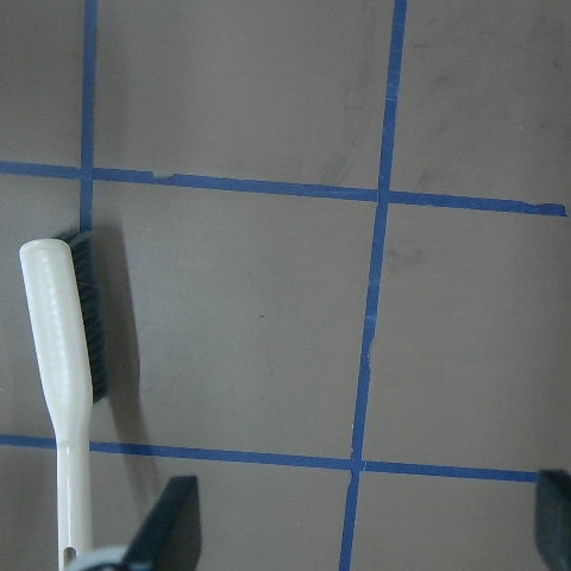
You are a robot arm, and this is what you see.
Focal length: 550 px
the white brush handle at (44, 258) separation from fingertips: 340 millimeters
